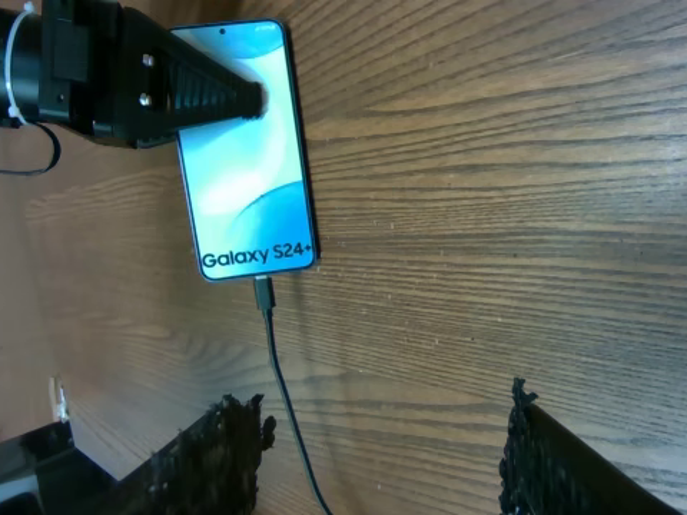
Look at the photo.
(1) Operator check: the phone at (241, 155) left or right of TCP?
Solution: Left.
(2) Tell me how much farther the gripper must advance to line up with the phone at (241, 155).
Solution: 22.1 centimetres.
